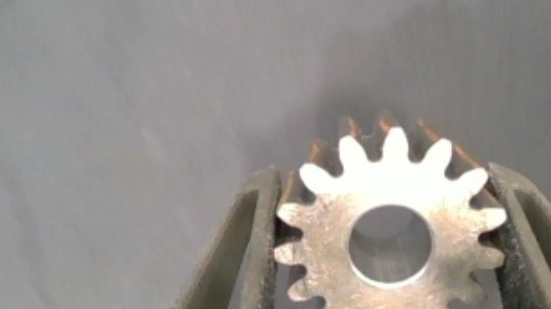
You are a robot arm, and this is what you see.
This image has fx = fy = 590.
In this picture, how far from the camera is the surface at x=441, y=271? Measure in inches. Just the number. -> 3.9
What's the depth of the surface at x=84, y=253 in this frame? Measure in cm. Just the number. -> 23.1
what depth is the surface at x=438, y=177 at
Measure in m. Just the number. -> 0.096
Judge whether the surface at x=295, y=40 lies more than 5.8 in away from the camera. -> Yes.
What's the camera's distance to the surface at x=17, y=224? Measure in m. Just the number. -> 0.233
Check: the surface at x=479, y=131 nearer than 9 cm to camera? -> No.
